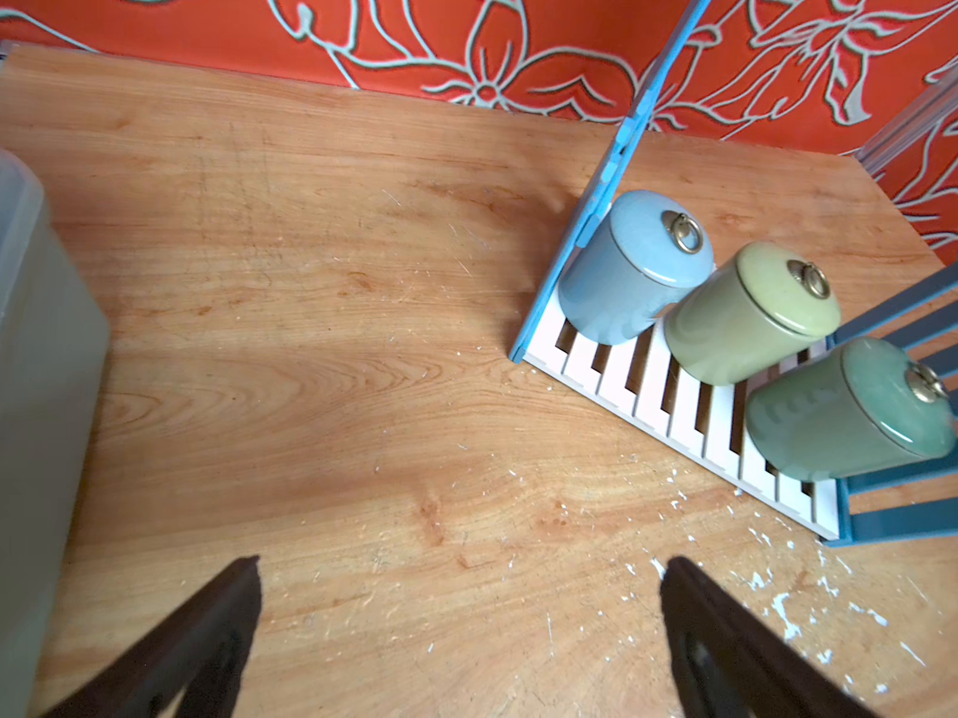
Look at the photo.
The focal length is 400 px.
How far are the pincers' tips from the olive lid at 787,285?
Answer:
around 30.4 centimeters
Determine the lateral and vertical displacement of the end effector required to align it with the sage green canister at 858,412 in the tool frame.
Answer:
right 26.4 centimeters and down 6.7 centimeters
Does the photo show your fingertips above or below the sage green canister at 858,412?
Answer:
below
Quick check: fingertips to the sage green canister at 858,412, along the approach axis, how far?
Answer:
around 15.5 centimeters
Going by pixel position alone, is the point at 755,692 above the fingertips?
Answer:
no
